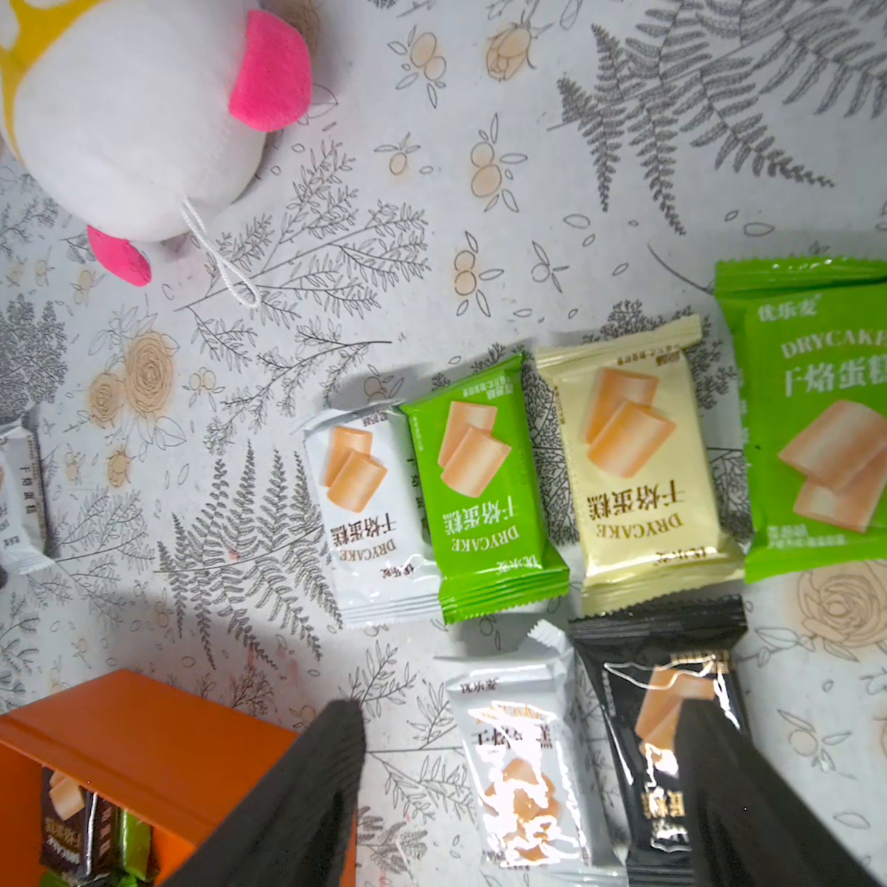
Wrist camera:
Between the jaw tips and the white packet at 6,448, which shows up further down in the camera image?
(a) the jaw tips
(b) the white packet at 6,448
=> (a)
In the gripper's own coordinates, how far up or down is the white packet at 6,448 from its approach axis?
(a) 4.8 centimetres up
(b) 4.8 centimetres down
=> (b)
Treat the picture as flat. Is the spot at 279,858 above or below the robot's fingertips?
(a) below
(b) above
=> (a)
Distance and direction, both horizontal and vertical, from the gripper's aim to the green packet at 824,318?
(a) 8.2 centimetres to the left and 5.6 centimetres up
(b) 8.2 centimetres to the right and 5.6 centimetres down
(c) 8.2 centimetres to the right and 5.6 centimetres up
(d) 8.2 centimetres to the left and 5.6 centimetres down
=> (c)
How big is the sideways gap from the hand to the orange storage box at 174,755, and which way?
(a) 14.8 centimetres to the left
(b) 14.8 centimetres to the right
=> (a)
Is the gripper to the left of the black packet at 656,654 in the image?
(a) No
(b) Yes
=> (b)
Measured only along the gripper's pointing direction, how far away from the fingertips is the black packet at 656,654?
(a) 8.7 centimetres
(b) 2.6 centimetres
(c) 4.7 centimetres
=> (c)
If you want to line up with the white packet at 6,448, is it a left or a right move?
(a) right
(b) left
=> (b)
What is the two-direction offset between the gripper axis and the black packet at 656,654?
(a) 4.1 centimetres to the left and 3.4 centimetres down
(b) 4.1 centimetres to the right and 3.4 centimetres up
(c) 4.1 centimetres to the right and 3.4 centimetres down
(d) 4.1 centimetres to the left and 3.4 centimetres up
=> (c)
